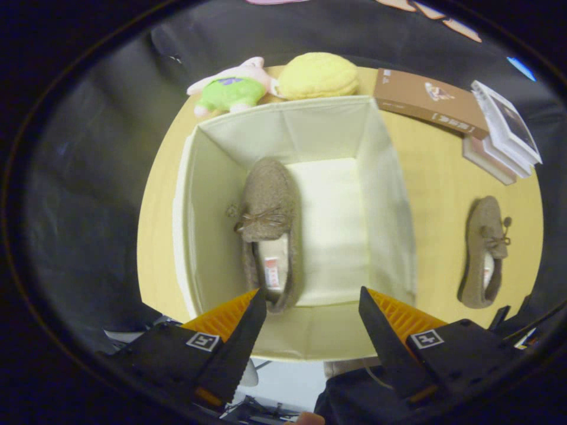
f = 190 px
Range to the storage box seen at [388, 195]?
About 0.165 m.
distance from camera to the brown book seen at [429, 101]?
Estimated at 0.245 m.
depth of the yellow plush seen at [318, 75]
It's 0.269 m away.
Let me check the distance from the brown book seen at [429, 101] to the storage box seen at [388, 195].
About 0.317 m apart.
